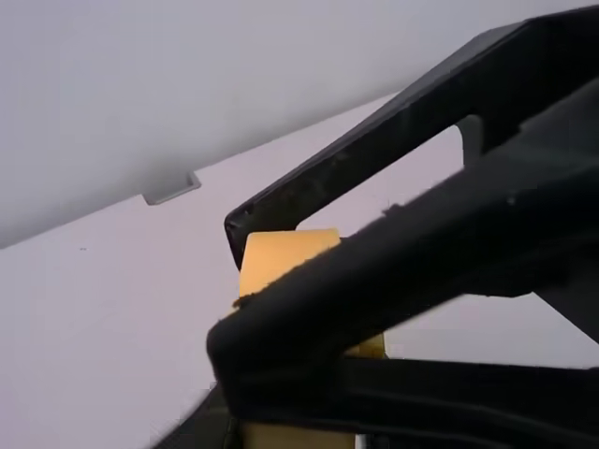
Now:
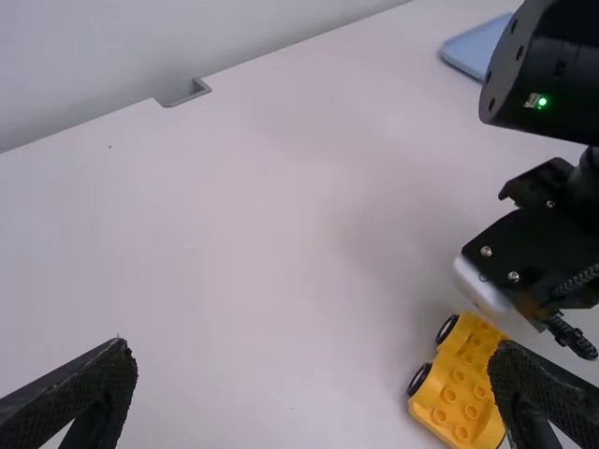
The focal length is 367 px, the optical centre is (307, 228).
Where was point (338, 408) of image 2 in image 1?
out of view
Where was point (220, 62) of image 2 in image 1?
[222, 152]
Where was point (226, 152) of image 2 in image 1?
[193, 260]
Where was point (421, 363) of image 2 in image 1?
out of view
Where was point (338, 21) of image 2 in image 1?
[359, 101]
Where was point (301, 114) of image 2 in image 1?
hidden
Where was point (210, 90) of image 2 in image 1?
[199, 185]
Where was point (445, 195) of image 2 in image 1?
[439, 327]
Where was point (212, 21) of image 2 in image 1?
[209, 116]
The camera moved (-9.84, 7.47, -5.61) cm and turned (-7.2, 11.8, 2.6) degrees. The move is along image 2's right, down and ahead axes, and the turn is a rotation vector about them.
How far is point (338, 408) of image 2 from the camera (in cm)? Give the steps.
Match in image 1: out of view, so can't triangulate
Depth by eye: about 25.3 cm
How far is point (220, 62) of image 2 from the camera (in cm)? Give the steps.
Match in image 1: (222, 152)
Lens distortion: small
With the camera's turn undone = (222, 152) rotated by (7.2, -11.8, -2.6) degrees = (127, 101)
Disparity in x = 127 - 220 = -93 px
Pixels from centre = 127 - 307 = -180 px
Depth = (focal length * move right - pixels from centre * move ahead) / disparity = (367 * (-9.84) - (-180) * (-5.61)) / (-93) = (-3611.28 - 1009.8) / (-93) = -4621.08 / (-93) = 49.7 cm
